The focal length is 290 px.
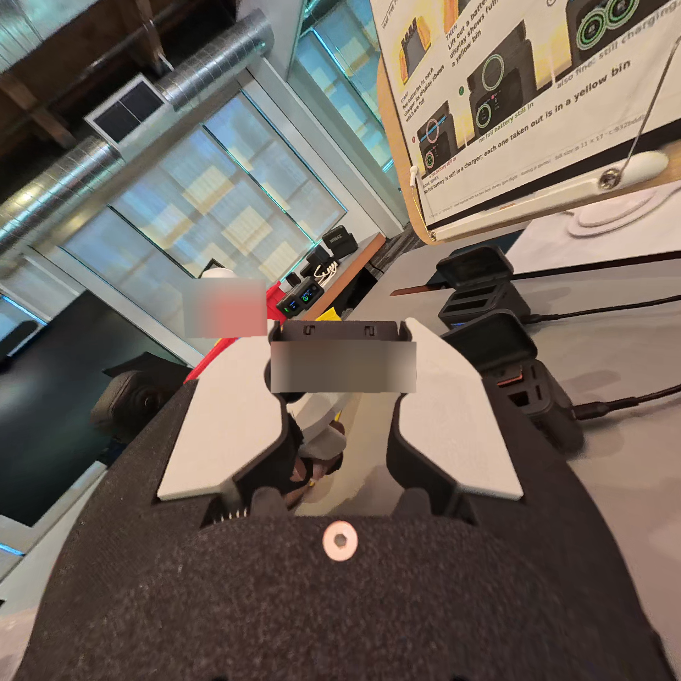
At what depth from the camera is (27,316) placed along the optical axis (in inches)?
121.56

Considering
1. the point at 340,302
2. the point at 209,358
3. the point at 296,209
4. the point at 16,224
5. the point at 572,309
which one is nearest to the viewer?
the point at 572,309

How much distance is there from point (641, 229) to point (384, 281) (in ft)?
1.719

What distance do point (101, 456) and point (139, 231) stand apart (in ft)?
8.497

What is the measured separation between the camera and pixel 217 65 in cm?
295.6

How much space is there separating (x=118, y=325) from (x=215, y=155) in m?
2.639

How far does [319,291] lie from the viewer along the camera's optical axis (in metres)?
0.774

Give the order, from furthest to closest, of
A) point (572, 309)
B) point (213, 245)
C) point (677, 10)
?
point (213, 245), point (572, 309), point (677, 10)

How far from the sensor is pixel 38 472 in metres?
2.231

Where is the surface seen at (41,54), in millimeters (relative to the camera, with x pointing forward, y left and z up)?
(2282, 2389, 2287)

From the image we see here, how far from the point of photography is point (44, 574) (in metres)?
2.774

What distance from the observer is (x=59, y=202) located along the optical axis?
2668 mm

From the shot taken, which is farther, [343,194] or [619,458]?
[343,194]

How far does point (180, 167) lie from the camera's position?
3582mm

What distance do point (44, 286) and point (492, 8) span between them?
169.42 inches

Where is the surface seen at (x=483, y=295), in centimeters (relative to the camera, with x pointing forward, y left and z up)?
(29.5, -14.7, 4.6)

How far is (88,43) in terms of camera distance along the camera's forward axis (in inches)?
98.15

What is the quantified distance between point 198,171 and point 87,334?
2.511 meters

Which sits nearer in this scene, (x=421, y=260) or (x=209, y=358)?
(x=421, y=260)

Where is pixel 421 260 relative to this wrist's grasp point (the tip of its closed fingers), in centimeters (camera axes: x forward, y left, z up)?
(51.9, -18.7, 17.7)

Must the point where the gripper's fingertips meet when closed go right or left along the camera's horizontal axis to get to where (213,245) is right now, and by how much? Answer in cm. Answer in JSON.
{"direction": "left", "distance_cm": 167.7}

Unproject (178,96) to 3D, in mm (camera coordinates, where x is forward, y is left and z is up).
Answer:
(2849, 1611, 2435)

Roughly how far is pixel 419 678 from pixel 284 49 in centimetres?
469.5

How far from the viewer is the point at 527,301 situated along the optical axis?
1.030 ft

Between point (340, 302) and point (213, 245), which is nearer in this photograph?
point (340, 302)

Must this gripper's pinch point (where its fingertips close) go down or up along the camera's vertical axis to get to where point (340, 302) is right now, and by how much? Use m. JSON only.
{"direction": "up", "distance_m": 0.100}

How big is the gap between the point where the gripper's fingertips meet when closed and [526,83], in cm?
24.1
